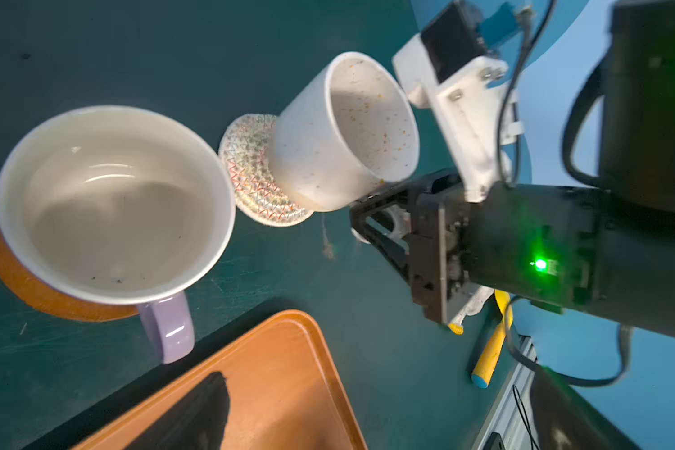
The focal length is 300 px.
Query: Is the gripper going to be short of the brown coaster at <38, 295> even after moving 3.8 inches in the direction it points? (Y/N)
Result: N
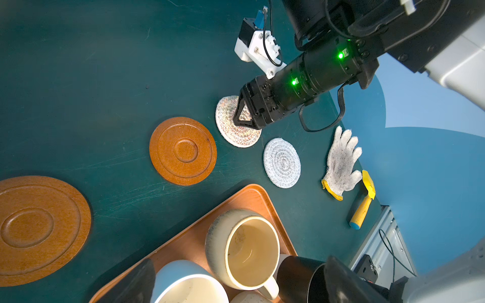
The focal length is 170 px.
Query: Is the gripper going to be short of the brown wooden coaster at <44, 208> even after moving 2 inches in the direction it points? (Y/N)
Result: Y
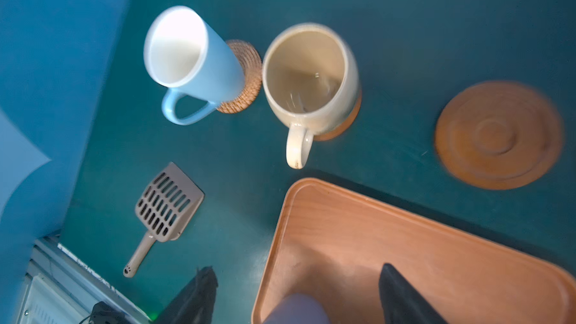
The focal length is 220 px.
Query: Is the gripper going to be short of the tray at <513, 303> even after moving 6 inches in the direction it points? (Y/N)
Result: N
